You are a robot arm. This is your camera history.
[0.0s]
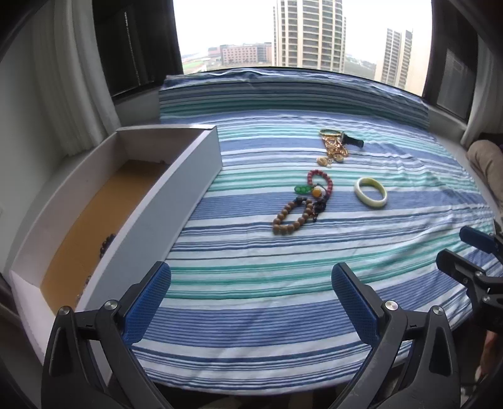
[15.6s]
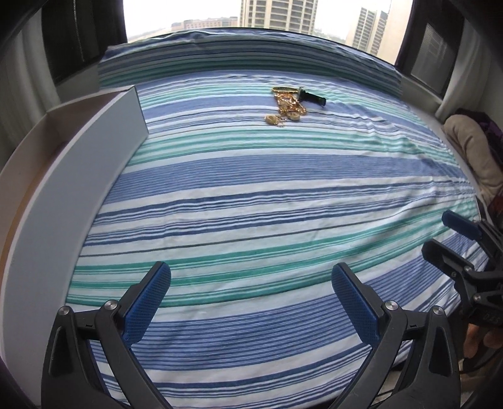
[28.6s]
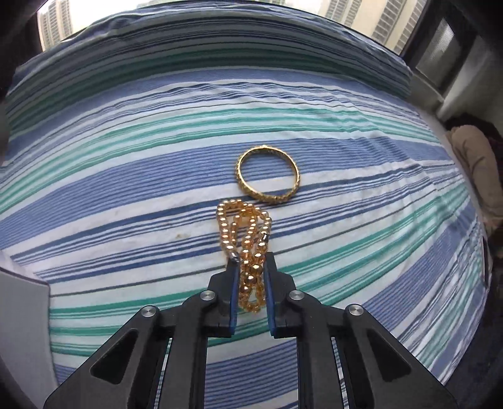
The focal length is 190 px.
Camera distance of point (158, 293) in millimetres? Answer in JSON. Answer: {"result_mm": 132}
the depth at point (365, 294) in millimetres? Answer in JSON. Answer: {"result_mm": 155}
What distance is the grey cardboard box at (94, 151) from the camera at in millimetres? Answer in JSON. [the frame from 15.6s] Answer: {"result_mm": 178}
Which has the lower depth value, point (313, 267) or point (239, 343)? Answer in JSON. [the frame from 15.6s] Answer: {"result": "point (239, 343)"}
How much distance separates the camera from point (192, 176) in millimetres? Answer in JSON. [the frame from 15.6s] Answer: {"result_mm": 246}
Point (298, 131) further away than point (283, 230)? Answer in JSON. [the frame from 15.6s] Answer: {"result": true}
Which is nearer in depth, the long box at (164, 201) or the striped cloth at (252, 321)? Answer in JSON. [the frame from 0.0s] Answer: {"result": "striped cloth"}
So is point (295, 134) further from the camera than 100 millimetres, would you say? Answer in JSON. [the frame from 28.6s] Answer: {"result": true}
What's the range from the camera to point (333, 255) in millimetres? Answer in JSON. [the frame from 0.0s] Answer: {"result_mm": 268}
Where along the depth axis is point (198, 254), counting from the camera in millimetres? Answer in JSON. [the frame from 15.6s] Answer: {"result_mm": 192}
